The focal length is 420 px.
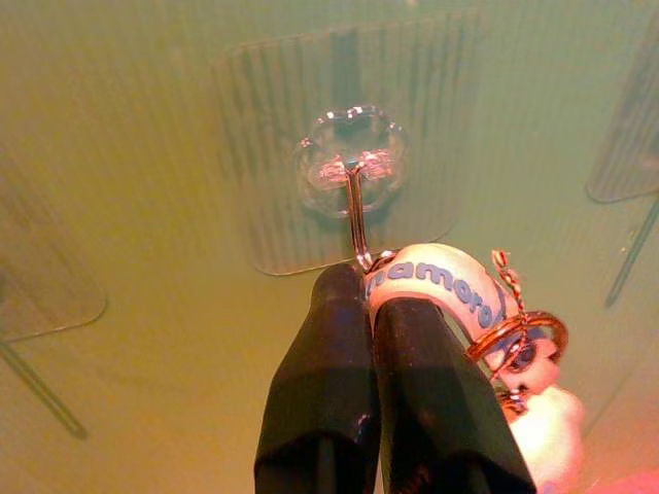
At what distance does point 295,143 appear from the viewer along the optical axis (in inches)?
3.84

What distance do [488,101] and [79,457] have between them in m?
0.19

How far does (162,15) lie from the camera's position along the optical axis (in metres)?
0.08

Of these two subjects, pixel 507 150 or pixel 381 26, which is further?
pixel 507 150

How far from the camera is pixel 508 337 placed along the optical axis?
0.09 m

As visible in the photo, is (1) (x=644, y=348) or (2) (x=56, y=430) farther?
(1) (x=644, y=348)

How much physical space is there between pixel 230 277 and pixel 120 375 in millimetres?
54

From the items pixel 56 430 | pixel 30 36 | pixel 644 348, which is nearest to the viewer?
pixel 30 36

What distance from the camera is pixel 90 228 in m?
0.10

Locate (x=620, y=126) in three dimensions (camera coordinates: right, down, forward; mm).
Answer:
(82, -35, 118)

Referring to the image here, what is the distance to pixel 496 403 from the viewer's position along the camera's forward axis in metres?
0.07

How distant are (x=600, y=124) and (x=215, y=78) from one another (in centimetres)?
10.4

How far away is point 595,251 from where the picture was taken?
151 mm

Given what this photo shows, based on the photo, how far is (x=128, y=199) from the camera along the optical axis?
0.10 meters

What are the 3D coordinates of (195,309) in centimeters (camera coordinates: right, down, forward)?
(-4.1, 1.8, 12.5)

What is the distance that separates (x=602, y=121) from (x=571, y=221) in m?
0.04

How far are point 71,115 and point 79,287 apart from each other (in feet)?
0.16

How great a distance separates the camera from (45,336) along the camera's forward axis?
0.388ft

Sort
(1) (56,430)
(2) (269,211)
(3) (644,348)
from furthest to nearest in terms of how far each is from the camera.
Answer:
(3) (644,348), (1) (56,430), (2) (269,211)

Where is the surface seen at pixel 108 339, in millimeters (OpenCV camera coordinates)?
(-67, 27, 125)

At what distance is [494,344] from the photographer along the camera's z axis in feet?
0.28

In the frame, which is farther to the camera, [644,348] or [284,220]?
[644,348]

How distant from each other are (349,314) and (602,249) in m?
0.12
